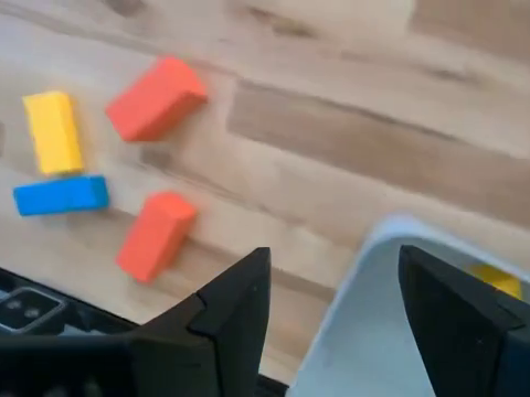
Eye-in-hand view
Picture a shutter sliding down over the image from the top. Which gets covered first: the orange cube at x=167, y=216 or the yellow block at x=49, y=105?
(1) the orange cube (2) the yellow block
2
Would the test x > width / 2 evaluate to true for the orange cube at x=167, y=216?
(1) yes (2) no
2
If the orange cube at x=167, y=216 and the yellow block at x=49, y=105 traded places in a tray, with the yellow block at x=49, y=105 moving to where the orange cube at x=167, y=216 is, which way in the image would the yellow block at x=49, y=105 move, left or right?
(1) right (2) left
1
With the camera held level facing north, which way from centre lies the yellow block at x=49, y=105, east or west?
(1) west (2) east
1
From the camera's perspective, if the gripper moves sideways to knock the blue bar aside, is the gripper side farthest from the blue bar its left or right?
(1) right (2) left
1
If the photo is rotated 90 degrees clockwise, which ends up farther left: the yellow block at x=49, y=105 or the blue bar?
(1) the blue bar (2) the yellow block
1
